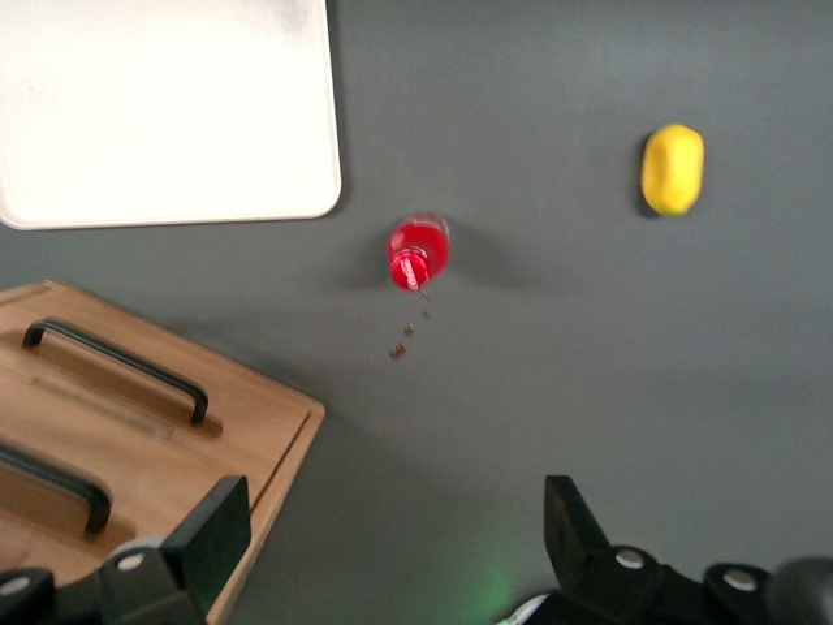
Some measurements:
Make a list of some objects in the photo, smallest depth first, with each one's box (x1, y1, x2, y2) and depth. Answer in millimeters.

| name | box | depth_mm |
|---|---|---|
| red bottle | [387, 214, 450, 290] | 365 |
| wooden drawer box | [0, 283, 324, 622] | 402 |
| yellow lemon | [642, 124, 704, 215] | 449 |
| white tray | [0, 0, 341, 228] | 495 |

